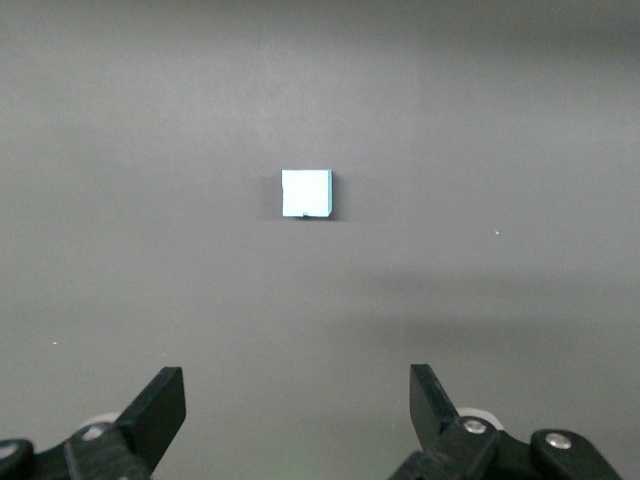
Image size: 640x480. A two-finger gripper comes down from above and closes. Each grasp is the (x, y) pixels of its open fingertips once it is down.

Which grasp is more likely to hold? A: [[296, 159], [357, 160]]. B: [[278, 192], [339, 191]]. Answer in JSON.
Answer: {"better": "B", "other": "slips"}

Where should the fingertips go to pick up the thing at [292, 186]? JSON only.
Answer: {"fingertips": [[279, 192], [338, 192]]}

